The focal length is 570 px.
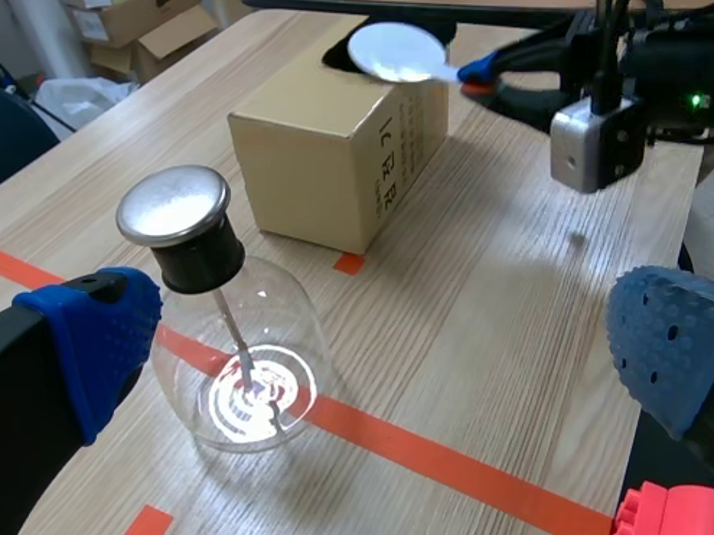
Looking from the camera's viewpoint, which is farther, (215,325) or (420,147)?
(420,147)

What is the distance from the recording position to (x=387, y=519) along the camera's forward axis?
28.3 cm

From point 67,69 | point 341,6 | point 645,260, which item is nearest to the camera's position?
point 645,260

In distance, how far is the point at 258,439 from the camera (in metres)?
0.30

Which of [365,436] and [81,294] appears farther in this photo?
[365,436]

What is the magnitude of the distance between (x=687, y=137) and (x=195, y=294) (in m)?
0.30

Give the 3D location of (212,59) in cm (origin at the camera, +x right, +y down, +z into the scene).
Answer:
(-18.0, -26.0, 70.1)

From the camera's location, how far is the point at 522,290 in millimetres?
379

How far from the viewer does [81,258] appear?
0.45 metres

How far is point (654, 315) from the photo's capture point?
0.10 meters

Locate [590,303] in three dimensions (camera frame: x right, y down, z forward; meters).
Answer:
(0.149, 0.023, 0.365)

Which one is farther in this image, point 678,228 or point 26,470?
point 678,228

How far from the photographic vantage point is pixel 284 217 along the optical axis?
0.43m

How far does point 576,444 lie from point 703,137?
0.664 feet

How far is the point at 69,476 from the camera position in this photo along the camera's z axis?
318 mm

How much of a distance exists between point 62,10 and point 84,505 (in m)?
2.39

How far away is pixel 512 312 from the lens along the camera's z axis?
0.37 meters

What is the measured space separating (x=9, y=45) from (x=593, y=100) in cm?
257.0

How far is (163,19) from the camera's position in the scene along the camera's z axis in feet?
7.03

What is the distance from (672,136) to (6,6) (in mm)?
2558

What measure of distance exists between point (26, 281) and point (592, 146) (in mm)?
419

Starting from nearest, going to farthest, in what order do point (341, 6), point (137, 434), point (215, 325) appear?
1. point (215, 325)
2. point (137, 434)
3. point (341, 6)

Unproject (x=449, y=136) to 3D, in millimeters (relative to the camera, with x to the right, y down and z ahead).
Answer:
(84, -119, 519)
